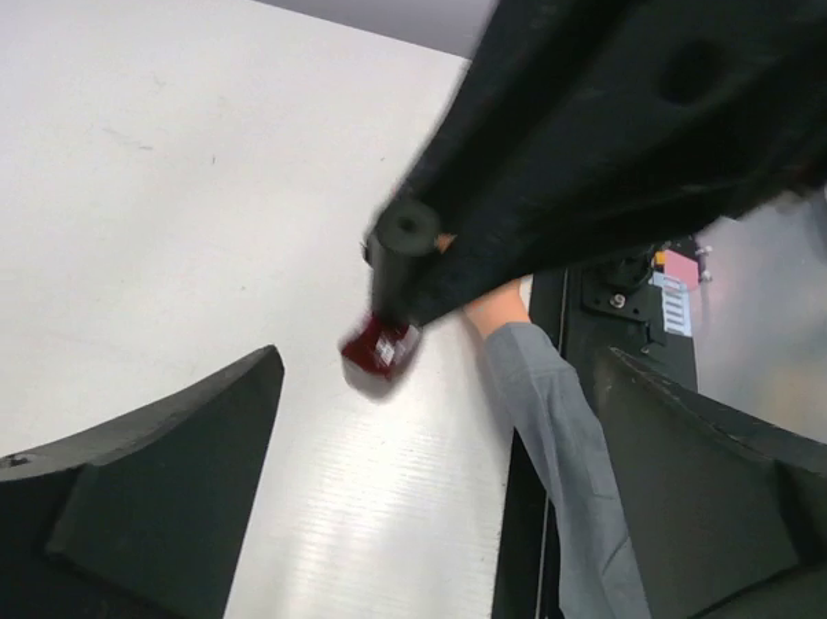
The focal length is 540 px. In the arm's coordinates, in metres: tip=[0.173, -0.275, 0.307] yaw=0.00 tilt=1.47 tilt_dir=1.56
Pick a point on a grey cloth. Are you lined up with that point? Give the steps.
Grey cloth: pixel (539, 386)
Where the gripper would land if lowered vertically: (436, 359)
Offset right in the picture ≈ 0.117 m
Offset up in the picture ≈ 0.105 m, ignoring height (the point only appears below the landing spot because of the viewpoint)
Picture right, in the arm's axes = (cos(yaw), sin(yaw)) = (cos(0.00), sin(0.00)) = (1.000, 0.000)
Picture up, in the arm's axes = (-sin(yaw), cos(yaw)) = (0.000, 1.000)
Move = offset right * picture right + offset up * picture up = 0.117 * (1.000, 0.000) + 0.105 * (0.000, 1.000) = (0.117, 0.105) m
Goal = tip + move = (0.173, -0.275) + (0.117, 0.105) = (0.290, -0.170) m
Length of the move = sqrt(0.117^2 + 0.105^2) = 0.157 m
Lined up (within 0.02 m)? 0.157 >= 0.02, so no
